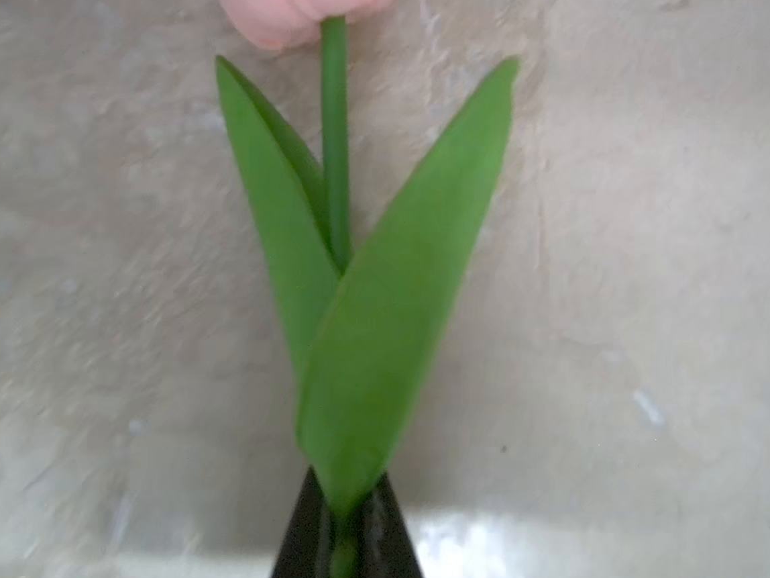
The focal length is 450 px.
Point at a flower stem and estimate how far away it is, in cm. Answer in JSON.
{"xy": [334, 25], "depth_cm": 8.8}
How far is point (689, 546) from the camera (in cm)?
10.4
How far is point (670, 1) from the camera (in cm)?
10.0
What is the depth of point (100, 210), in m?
0.099
